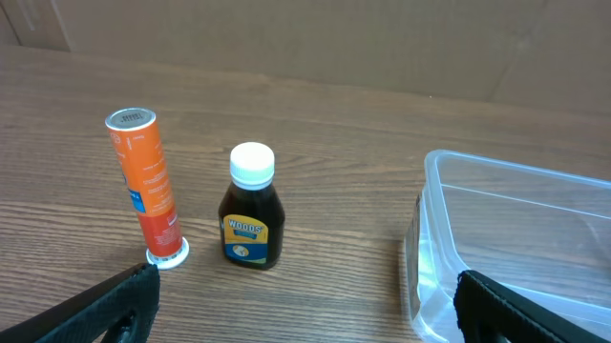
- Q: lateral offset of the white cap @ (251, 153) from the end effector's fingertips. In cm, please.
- 3.6 cm to the left to line up with the white cap @ (251, 153).
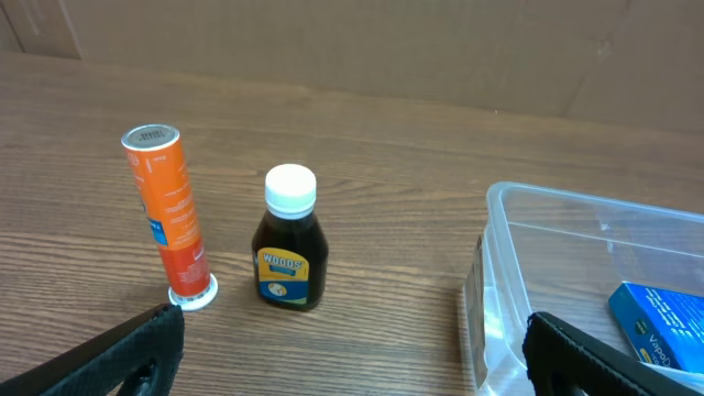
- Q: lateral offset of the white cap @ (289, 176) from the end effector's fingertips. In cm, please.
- 3.6 cm to the left to line up with the white cap @ (289, 176).
